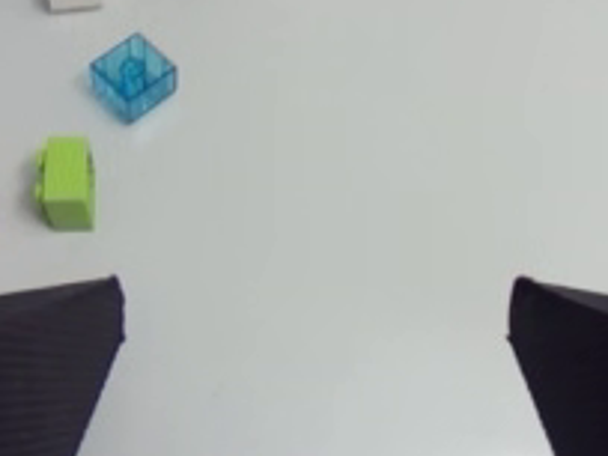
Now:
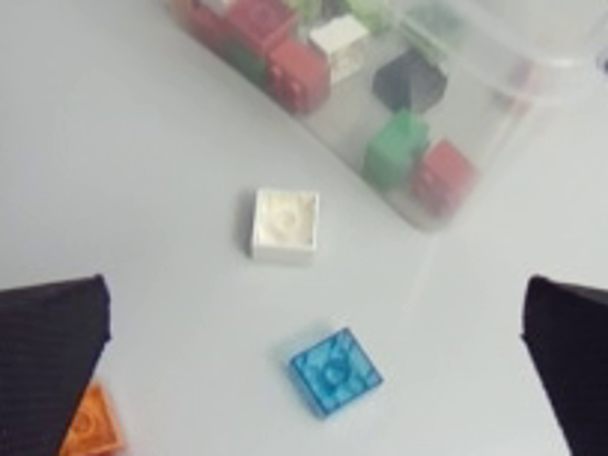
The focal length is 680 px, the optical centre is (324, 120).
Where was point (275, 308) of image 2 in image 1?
[75, 45]
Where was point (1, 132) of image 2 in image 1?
out of view
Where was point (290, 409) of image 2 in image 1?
[100, 123]
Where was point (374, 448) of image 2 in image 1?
[183, 143]
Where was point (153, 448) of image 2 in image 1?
out of view
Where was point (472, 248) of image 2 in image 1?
out of view
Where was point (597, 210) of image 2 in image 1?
out of view
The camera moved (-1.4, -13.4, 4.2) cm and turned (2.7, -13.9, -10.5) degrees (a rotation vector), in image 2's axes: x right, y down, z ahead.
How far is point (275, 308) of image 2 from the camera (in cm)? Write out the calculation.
In image 1: (75, 45)
Lens distortion: too large to triangulate
Depth by eye: about 33.3 cm
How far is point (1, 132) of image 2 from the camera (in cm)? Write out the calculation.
In image 1: out of view, so can't triangulate
Depth by eye: about 37.9 cm
